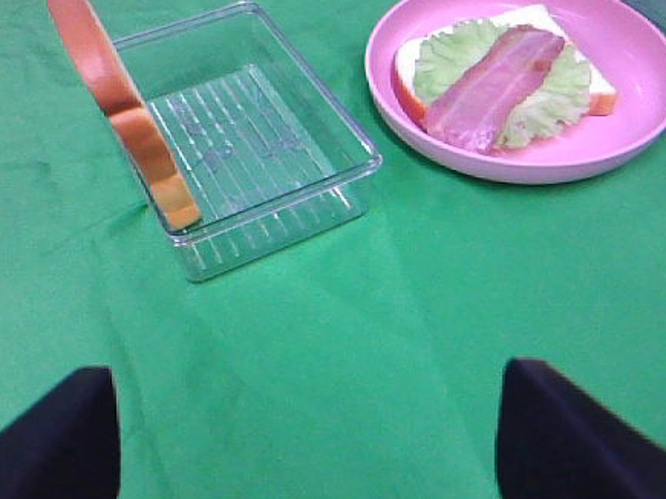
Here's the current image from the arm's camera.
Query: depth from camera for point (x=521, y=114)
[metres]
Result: 0.486
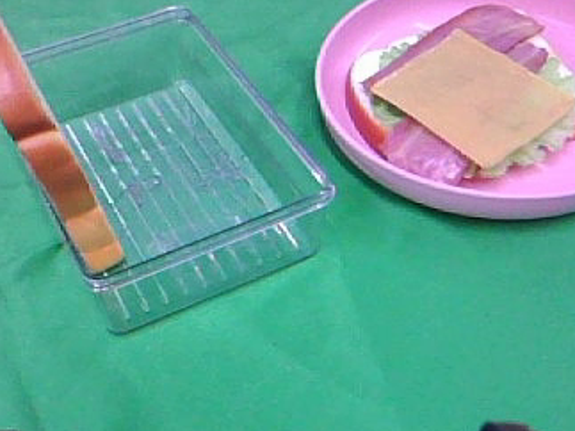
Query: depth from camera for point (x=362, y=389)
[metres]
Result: 0.416
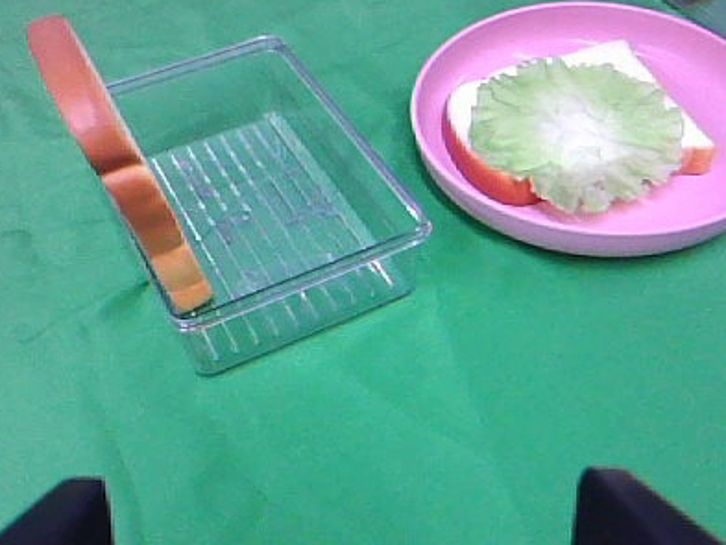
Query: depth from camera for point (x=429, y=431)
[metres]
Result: 0.418
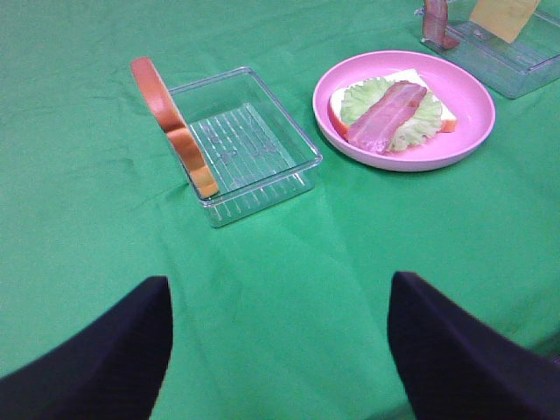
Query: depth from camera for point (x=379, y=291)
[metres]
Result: 0.390
